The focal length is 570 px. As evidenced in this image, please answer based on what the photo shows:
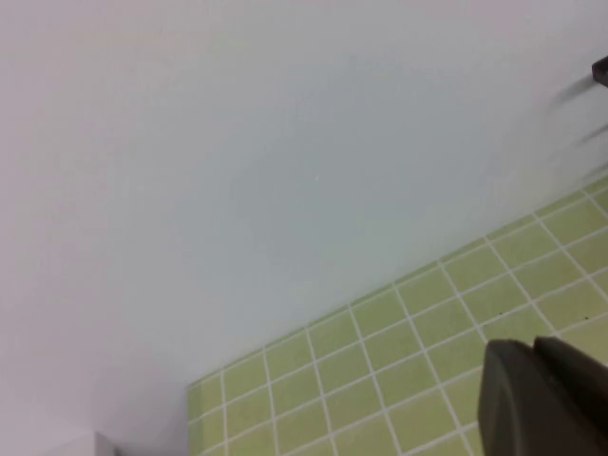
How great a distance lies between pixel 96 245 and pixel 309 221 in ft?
0.52

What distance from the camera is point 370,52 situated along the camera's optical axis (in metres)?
0.36

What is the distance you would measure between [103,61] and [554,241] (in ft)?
1.18

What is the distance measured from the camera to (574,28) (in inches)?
15.13

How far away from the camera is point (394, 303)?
493 mm

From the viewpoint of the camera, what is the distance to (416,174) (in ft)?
1.43

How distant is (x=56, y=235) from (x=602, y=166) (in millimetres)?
427

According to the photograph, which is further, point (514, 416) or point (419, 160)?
point (419, 160)

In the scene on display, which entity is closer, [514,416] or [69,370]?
[514,416]

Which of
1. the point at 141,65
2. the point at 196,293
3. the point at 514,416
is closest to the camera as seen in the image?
the point at 514,416

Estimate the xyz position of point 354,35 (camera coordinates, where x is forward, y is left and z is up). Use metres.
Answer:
(0.354, -0.034, 0.123)

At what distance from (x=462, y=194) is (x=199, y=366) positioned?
0.909 ft

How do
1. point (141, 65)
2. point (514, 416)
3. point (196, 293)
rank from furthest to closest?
1. point (196, 293)
2. point (141, 65)
3. point (514, 416)

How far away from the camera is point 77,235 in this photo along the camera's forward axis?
40.4cm

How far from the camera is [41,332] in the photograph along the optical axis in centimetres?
45.8

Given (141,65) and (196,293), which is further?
(196,293)

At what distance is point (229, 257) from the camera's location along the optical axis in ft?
1.48

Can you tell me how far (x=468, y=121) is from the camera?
16.35 inches

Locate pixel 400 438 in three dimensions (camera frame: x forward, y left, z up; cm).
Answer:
(40.9, -7.1, -14.3)

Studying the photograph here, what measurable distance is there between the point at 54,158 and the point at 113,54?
3.14 inches

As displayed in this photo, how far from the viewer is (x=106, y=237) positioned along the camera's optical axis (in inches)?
16.16

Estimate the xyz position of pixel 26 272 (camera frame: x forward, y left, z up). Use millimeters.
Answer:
(415, 196, -26)

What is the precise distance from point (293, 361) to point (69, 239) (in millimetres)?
209
